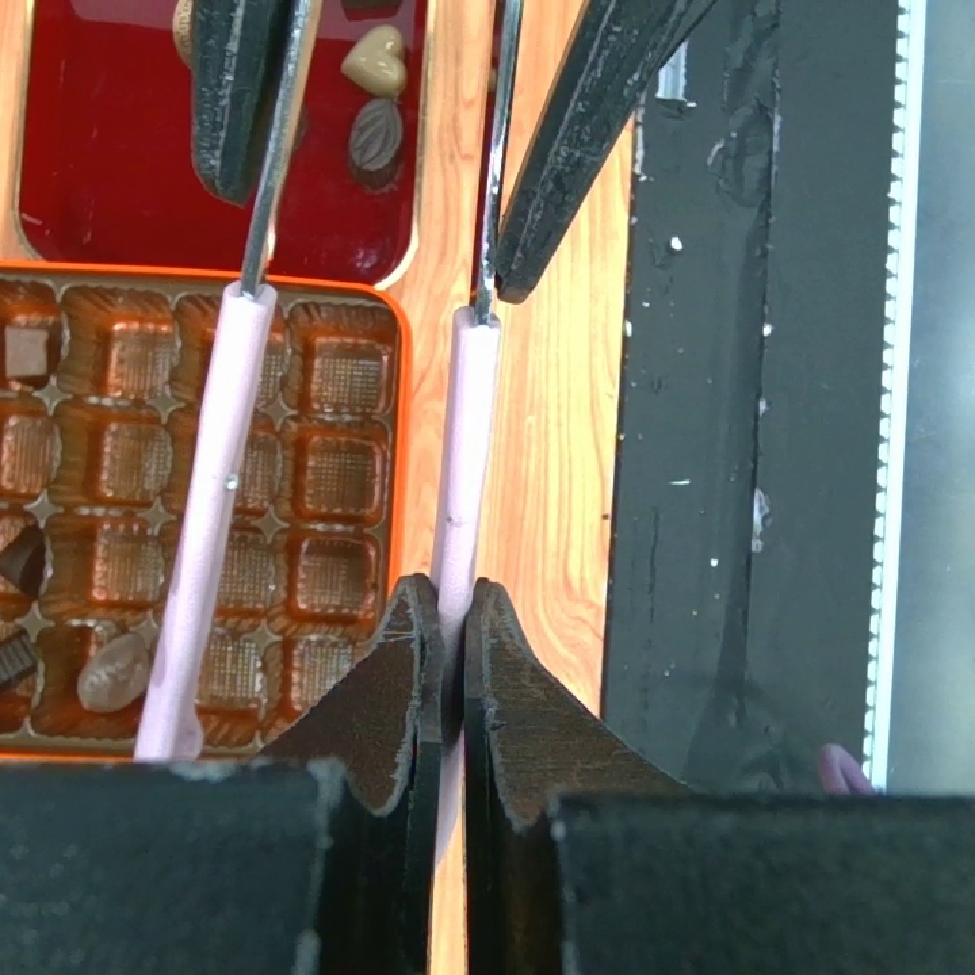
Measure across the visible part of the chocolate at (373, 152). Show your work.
Actual size ≈ 3.7 cm
Endpoints: (369, 188), (381, 98)
Apparent size = √((381 - 369)² + (188 - 98)²) = 91 px
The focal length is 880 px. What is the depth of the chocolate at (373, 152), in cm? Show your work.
Distance = focal length · actual size / apparent size = 880 · 3.7 / 91 = 35.8 cm
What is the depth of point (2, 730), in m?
0.327
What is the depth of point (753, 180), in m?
0.393
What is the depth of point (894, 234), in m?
0.392
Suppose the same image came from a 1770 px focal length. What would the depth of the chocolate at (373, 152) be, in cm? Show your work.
Distance = focal length · actual size / apparent size = 1770 · 3.7 / 91 = 72.0 cm
